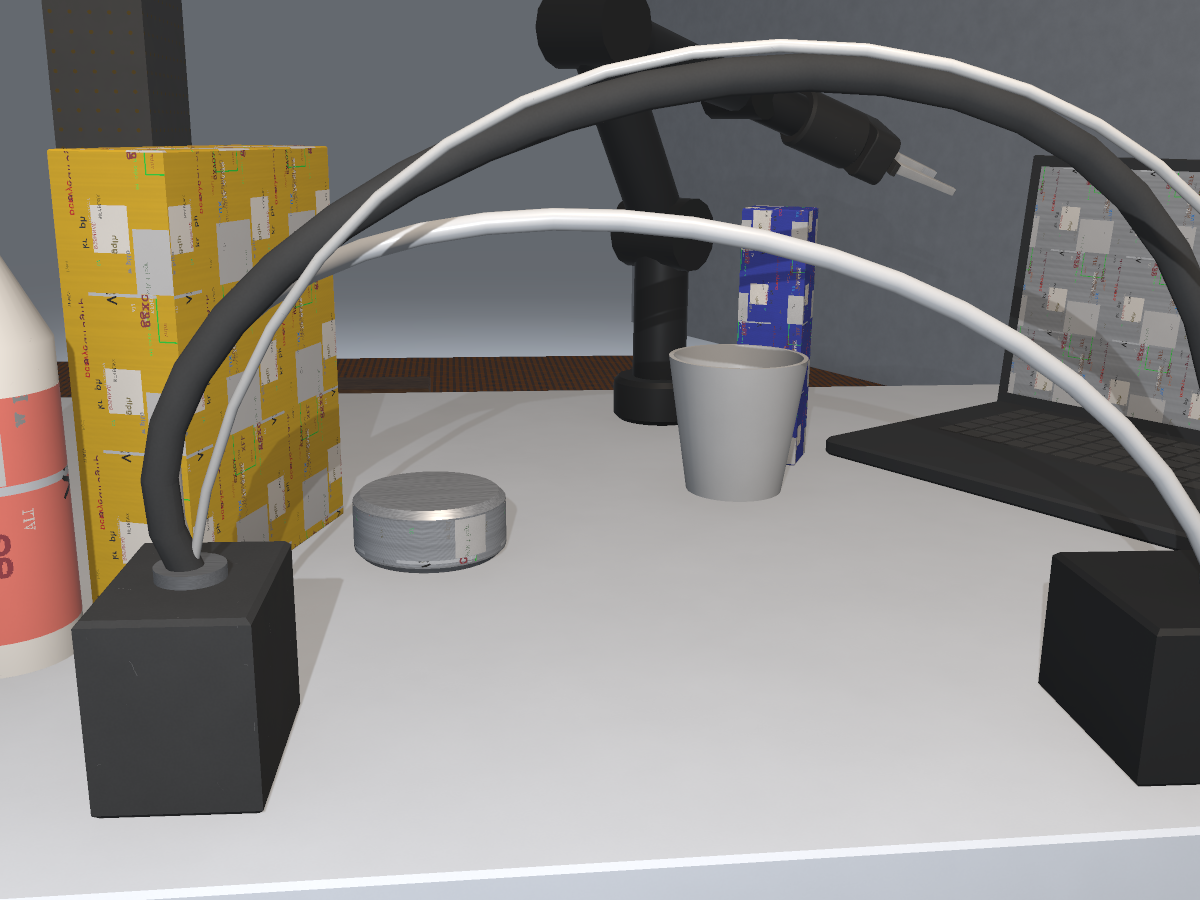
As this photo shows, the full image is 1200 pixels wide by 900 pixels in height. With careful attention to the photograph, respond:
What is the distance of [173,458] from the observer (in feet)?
1.365

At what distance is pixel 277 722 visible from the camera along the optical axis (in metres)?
0.452

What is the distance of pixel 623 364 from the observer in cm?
505.8

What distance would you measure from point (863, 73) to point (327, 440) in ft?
1.370

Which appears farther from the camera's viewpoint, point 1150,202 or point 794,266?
point 794,266

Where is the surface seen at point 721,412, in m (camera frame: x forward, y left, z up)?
(0.766, -0.076, 0.023)

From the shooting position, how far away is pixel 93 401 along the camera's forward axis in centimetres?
57.7

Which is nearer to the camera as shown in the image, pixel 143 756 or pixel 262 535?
pixel 143 756

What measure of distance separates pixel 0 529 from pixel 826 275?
4.604 m

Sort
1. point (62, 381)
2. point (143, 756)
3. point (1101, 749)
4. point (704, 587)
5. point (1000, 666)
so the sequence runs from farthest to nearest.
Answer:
point (62, 381)
point (704, 587)
point (1000, 666)
point (1101, 749)
point (143, 756)

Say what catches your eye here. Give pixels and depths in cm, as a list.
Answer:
- box (149, 303): 55.7 cm
- cup (736, 417): 76.5 cm

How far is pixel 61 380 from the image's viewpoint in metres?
4.618

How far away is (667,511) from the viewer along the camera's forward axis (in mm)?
766

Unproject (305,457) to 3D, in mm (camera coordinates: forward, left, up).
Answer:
(696, 168, -4)

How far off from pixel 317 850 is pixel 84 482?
0.877 ft

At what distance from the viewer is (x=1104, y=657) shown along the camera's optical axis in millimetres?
471

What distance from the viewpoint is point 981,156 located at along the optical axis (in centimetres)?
418.0

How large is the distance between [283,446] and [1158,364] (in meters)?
0.652
